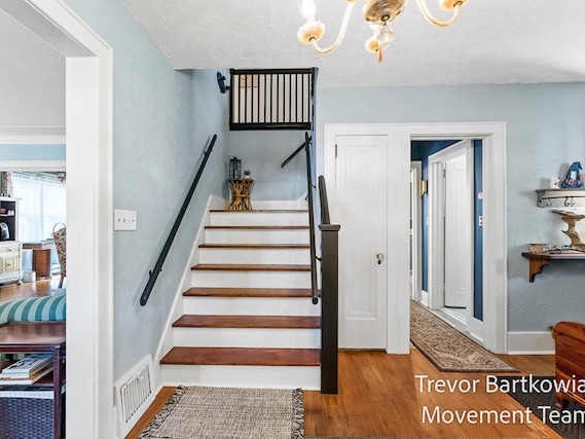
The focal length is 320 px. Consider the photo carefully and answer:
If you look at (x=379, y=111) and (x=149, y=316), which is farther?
(x=379, y=111)

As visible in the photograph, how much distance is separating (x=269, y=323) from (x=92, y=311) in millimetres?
1280

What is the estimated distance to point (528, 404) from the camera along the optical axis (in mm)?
2132

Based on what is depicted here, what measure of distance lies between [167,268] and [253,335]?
82cm

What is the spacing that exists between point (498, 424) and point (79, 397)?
2.30 metres

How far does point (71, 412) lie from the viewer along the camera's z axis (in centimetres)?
153

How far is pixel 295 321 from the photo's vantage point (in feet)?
8.32

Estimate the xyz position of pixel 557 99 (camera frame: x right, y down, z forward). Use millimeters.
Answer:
(2405, -1092, 2964)

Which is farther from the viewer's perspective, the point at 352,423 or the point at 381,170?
the point at 381,170

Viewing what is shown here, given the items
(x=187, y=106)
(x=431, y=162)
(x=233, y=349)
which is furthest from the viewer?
(x=431, y=162)

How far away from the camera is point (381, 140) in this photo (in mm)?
3022

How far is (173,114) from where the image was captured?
2.52 meters

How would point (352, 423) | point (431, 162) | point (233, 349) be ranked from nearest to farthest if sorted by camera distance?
point (352, 423), point (233, 349), point (431, 162)

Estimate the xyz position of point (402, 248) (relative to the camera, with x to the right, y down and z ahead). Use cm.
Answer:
(101, 26, 299)

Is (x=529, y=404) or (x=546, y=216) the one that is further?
(x=546, y=216)

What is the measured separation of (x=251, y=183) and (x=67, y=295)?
10.5 feet

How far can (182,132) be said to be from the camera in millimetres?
2741

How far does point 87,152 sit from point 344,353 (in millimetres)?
2557

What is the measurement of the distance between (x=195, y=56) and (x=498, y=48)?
2.19 m

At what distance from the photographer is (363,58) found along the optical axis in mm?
2477

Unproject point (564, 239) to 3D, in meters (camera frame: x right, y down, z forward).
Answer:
(2.47, 0.18, 2.97)

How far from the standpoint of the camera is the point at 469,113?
2986 millimetres

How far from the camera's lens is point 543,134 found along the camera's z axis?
9.75 feet
